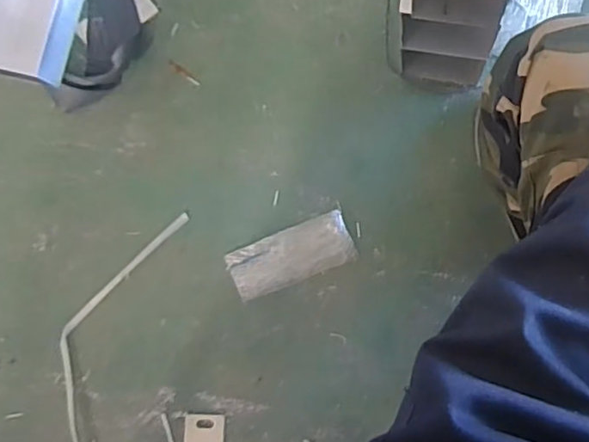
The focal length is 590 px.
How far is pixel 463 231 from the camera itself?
0.845 meters

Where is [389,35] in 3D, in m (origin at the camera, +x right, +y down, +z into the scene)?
(0.147, -0.277, 0.865)

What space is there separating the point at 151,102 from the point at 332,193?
0.291 metres

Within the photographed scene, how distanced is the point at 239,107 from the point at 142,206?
0.653 feet

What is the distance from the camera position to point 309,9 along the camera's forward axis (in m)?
0.894

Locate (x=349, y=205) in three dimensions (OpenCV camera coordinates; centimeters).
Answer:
(8.7, -2.4, 87.2)

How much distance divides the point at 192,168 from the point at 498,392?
66.6 centimetres

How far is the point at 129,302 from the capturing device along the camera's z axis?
3.015ft

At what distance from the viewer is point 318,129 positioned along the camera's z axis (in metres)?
0.881

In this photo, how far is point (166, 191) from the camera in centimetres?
92.2

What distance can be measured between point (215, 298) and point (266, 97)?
299 millimetres

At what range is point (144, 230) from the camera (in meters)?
0.922

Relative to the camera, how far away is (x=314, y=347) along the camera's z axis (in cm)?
86.3

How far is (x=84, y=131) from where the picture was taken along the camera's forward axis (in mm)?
936

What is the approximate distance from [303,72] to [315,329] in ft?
1.230

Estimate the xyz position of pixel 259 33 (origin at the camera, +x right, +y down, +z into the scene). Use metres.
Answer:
(-0.043, -0.279, 0.903)

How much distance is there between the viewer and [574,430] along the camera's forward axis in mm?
310

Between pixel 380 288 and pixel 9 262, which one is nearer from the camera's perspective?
pixel 380 288

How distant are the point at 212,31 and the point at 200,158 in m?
0.190
